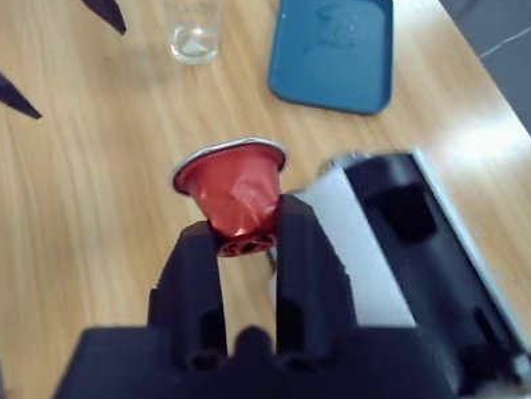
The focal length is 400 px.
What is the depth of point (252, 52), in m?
0.556
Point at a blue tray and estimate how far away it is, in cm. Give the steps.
Location: (333, 47)
Opposite edges: (276, 34), (392, 54)
Size in the image = sqrt((392 - 276)^2 + (54 - 34)^2) = 118 px
True size ≈ 16.9 cm
Distance = focal length * true size / size in the image = 400 * 16.9 / 118 = 57.3 cm
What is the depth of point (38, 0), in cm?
56.0
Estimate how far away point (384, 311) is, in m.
0.222
